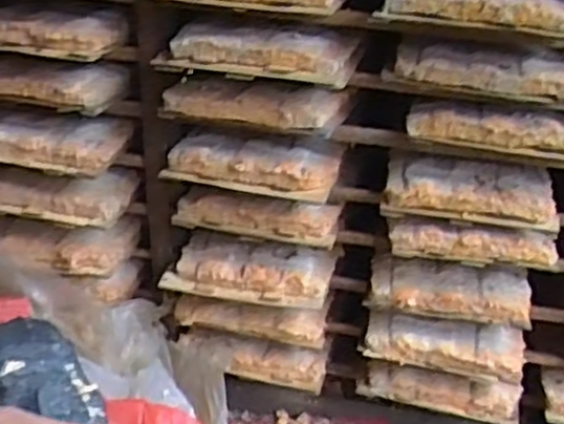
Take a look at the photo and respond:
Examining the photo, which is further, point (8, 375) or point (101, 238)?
point (101, 238)

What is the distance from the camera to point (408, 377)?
1.073 meters

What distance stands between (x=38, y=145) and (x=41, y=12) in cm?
17.6

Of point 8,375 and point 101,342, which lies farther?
point 101,342

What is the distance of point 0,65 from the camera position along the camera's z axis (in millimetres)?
1021

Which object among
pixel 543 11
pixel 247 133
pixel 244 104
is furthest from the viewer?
pixel 247 133

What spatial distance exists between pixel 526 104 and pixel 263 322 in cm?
45.7

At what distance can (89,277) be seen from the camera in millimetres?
1074

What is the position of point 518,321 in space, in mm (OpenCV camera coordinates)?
(310, 144, 992)

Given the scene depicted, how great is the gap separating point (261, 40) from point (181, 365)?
0.478 meters

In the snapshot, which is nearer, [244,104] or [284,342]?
[244,104]

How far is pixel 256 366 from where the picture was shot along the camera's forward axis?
3.616ft

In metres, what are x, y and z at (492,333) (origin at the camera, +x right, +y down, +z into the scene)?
(0.295, 0.170, 1.062)

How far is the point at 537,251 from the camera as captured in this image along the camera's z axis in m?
0.961

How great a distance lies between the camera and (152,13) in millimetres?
972

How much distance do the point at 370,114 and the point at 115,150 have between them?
0.363 meters

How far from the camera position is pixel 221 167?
980mm

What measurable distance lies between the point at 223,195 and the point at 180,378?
275 millimetres

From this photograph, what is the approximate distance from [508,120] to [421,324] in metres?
0.313

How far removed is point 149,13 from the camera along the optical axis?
38.25 inches

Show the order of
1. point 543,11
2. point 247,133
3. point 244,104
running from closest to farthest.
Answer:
point 543,11, point 244,104, point 247,133

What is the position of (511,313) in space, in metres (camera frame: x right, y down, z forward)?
(0.298, 0.132, 0.984)

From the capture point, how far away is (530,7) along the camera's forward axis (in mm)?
820
